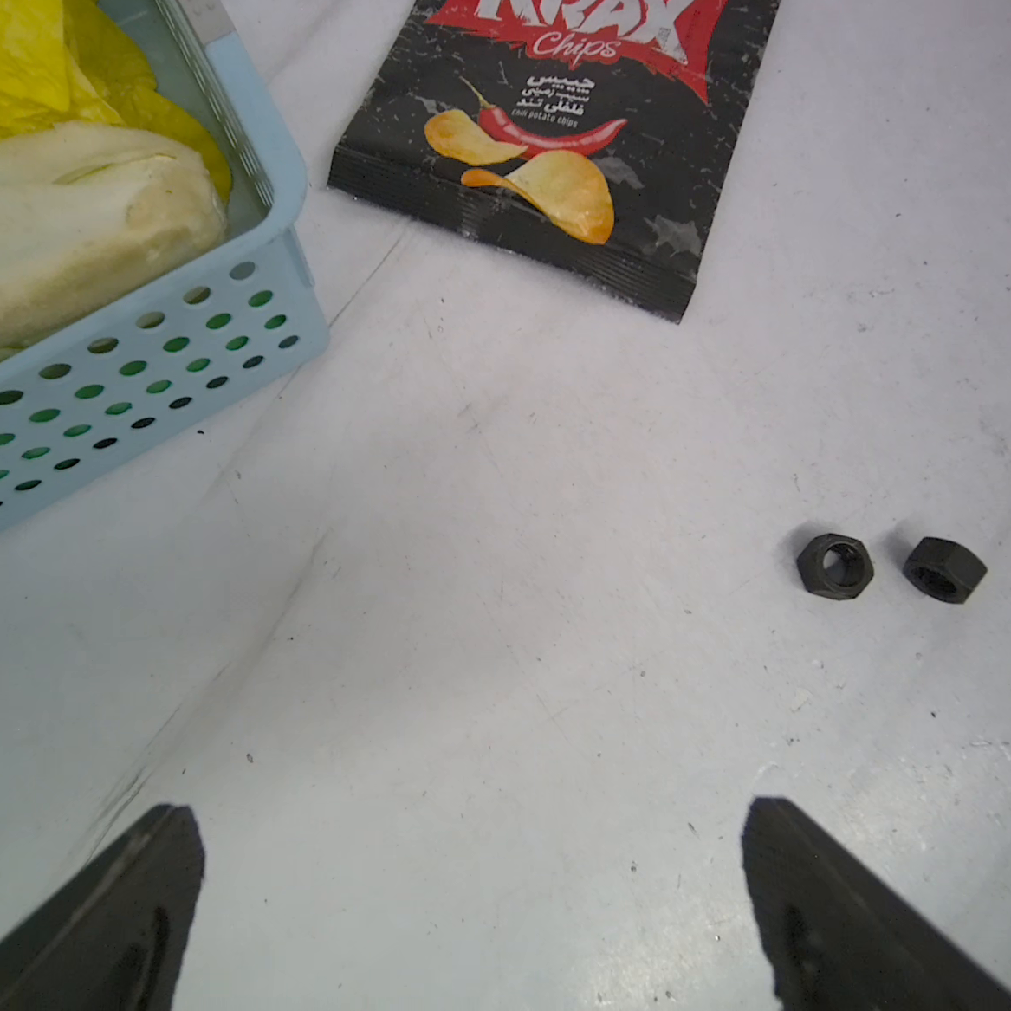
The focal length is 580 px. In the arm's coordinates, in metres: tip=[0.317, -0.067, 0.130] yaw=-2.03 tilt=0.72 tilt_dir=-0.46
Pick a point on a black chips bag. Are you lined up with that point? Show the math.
Black chips bag: pixel (555, 106)
Where the gripper would land if lowered straight down: (445, 728)
Offset right in the picture ≈ 0.046 m
Offset up in the picture ≈ 0.234 m
Picture right, in the arm's axes = (cos(yaw), sin(yaw)) = (cos(-2.03), sin(-2.03)) = (-0.443, -0.896)
Picture up, in the arm's axes = (-sin(yaw), cos(yaw)) = (0.896, -0.443)
Move = offset right × picture right + offset up × picture up = 0.046 × (-0.443, -0.896) + 0.234 × (0.896, -0.443) = (0.189, -0.145) m
Goal = tip + move = (0.317, -0.067) + (0.189, -0.145) = (0.506, -0.212) m
Distance to move = √(0.189² + (-0.145)²) = 0.238 m
Lined up (within 0.02 m)? 0.238 ≥ 0.02, so no
